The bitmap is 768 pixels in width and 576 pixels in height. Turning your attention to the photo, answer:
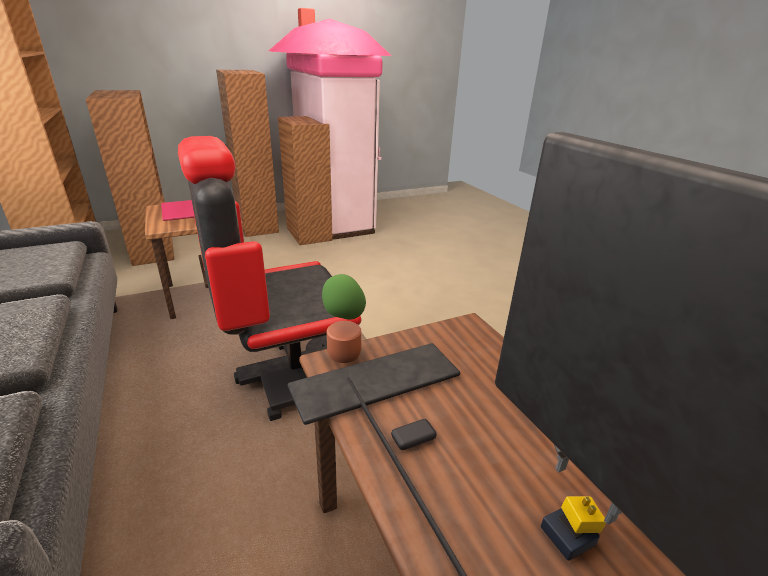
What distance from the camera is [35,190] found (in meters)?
2.752

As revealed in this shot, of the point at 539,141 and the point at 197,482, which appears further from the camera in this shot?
the point at 539,141

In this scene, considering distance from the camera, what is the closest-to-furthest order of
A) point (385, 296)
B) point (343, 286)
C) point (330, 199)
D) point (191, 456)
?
point (343, 286), point (191, 456), point (385, 296), point (330, 199)

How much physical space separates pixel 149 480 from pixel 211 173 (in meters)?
1.291

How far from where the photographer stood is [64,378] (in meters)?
1.680

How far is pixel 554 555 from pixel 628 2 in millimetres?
5887

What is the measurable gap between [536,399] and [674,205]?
326 mm

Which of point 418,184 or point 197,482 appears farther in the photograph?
point 418,184

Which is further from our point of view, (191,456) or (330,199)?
(330,199)

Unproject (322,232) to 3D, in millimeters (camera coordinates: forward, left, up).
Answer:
(4031, 572, 516)

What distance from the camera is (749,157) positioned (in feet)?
13.290

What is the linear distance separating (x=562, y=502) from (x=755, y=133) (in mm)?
4651

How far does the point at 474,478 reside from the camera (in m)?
1.023

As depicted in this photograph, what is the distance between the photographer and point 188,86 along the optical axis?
12.877ft

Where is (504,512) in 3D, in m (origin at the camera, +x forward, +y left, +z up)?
(0.950, -0.264, -0.492)

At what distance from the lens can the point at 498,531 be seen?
2.992 feet

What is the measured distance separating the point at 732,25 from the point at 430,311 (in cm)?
396.8

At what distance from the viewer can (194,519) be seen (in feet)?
5.482

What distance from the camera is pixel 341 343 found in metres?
1.335

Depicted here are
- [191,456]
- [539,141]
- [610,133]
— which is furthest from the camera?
[539,141]

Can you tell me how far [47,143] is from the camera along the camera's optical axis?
2671mm

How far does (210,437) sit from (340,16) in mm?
3990

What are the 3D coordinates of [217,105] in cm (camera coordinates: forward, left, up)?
(409.1, 157.0, 172.1)
